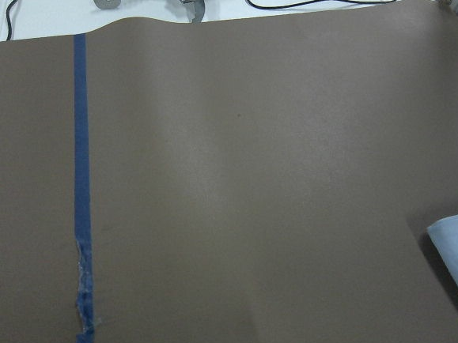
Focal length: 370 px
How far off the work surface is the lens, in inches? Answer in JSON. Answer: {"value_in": 9.2}
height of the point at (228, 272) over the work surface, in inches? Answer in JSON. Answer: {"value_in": 0.0}
